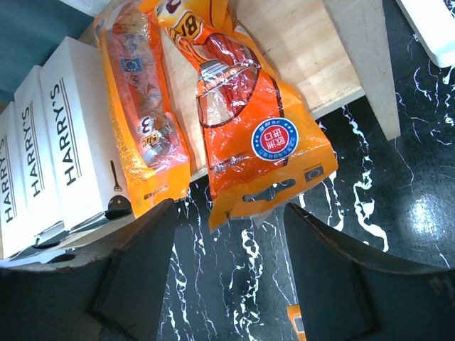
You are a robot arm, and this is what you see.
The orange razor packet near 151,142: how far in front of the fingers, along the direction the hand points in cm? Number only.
6.4
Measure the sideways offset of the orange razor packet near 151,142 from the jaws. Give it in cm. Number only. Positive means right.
-5.5
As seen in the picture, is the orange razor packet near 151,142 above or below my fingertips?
above
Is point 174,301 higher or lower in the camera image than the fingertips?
lower
